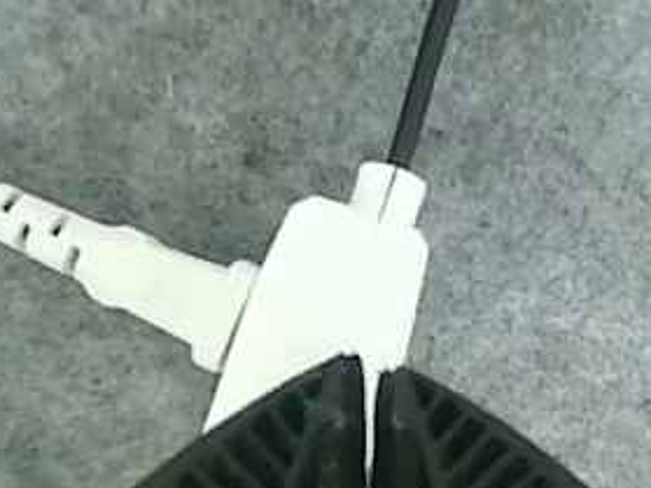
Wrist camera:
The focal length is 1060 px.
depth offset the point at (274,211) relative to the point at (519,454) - 49 millimeters
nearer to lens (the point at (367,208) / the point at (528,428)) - the point at (367,208)
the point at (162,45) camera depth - 153 millimeters
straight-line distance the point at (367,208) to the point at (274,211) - 20 millimeters
